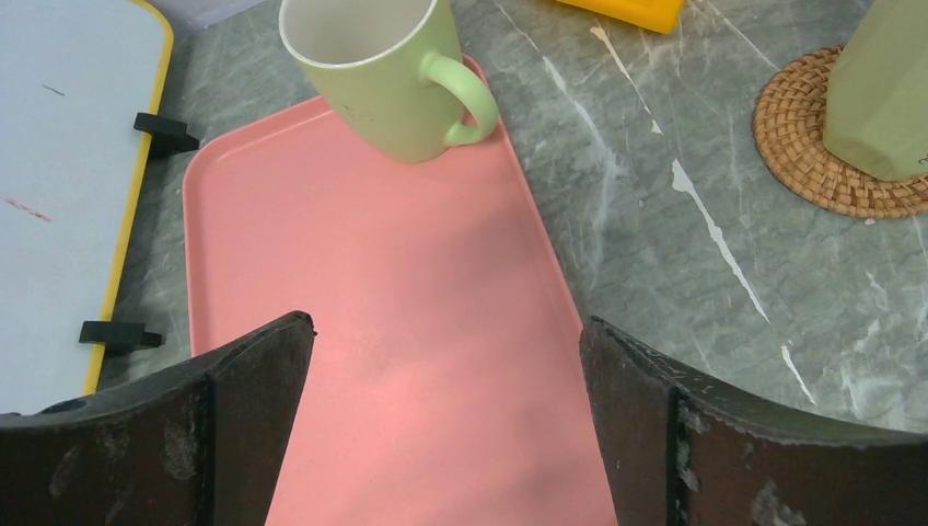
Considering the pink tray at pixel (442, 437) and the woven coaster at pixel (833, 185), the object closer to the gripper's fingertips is the pink tray.
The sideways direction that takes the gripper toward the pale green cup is left.
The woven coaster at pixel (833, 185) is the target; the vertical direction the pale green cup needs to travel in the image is down.
